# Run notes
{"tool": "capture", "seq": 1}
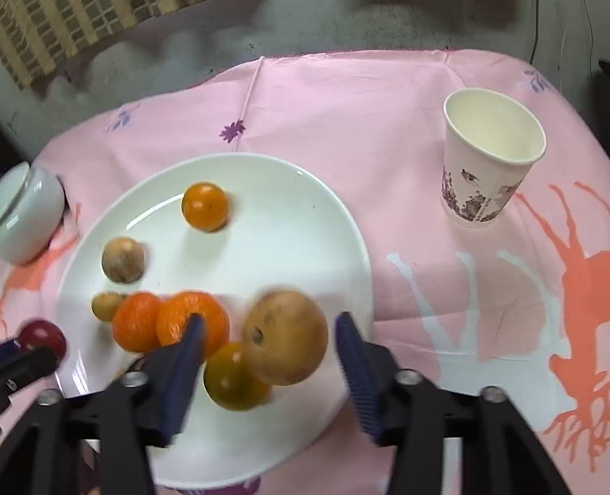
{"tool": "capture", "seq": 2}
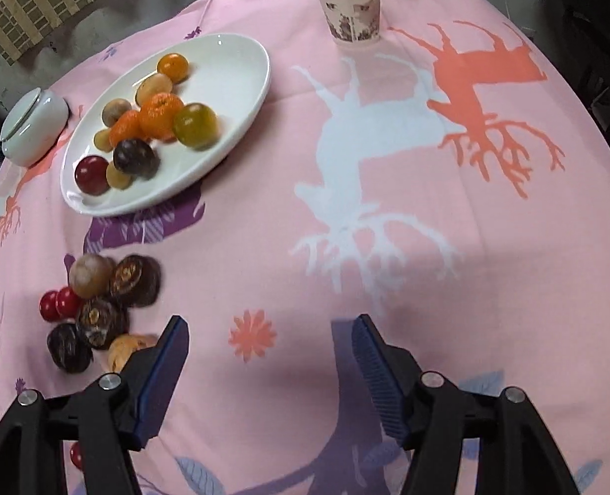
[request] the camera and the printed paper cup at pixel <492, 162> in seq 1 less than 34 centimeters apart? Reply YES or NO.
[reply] YES.
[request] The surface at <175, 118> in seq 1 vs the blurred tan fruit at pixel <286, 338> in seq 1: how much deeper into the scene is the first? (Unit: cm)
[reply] 25 centimeters, approximately.
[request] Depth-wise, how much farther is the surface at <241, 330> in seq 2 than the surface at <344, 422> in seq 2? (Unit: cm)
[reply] The surface at <241, 330> in seq 2 is 3 centimeters farther back.
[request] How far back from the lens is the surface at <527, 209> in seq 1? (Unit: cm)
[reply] I'd say 20 centimeters.
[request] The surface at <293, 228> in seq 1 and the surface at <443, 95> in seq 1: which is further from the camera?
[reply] That would be the surface at <443, 95> in seq 1.
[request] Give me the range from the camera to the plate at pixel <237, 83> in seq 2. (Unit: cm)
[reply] Roughly 27 centimeters.
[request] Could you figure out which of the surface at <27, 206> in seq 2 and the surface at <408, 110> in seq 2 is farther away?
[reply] The surface at <27, 206> in seq 2, by depth.
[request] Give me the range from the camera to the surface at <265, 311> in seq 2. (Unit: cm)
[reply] Roughly 19 centimeters from the viewpoint.
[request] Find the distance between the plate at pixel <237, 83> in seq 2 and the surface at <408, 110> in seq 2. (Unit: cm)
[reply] 17 centimeters or so.
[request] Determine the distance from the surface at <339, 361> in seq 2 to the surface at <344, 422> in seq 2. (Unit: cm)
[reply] Estimated: 4 centimeters.
